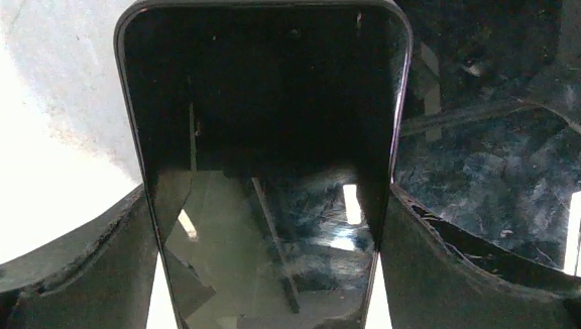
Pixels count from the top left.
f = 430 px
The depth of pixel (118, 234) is 10 cm.
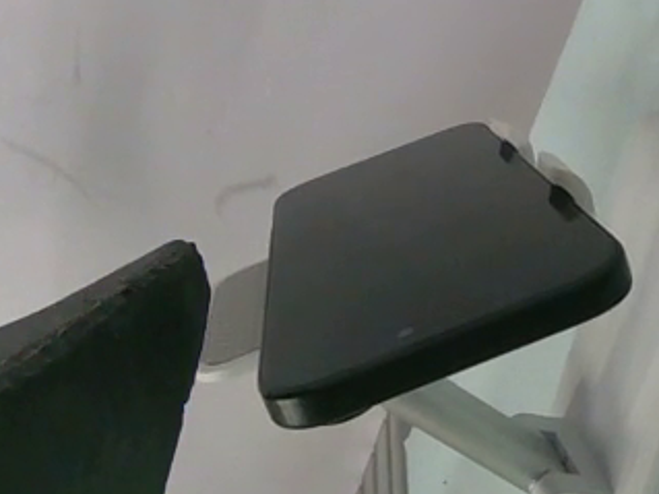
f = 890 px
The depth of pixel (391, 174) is 26 cm.
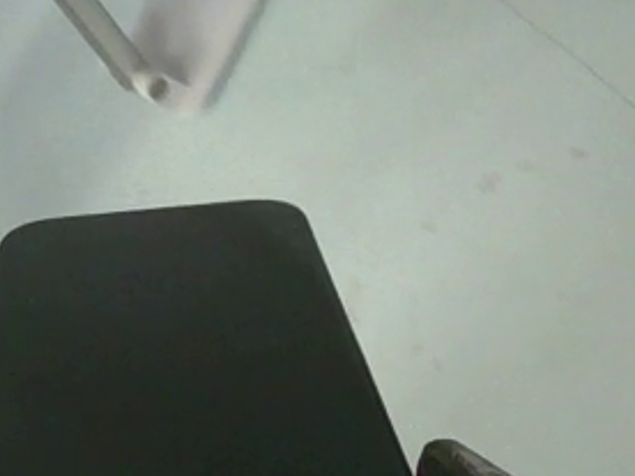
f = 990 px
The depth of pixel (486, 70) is 33 cm.
